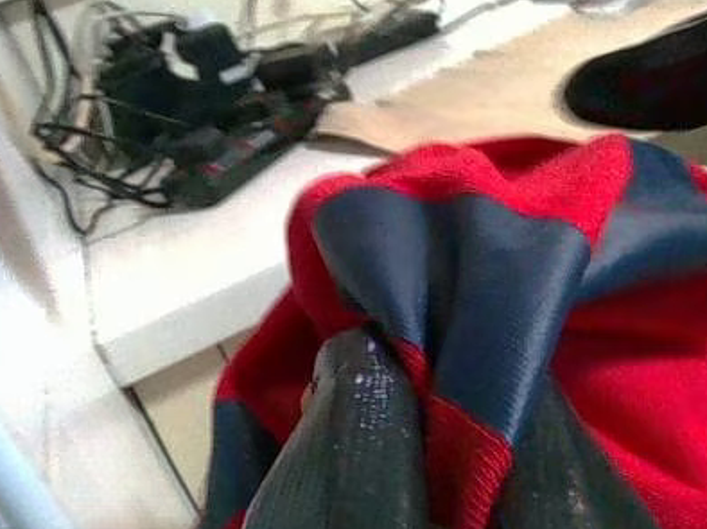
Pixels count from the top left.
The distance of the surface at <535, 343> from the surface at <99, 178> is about sixty-five centimetres.
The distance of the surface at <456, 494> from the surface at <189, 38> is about seventy-nine centimetres.
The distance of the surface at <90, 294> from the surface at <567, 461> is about forty-nine centimetres.
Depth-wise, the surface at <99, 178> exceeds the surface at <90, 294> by sixteen centimetres.
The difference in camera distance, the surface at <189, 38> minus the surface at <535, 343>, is seventy-two centimetres.
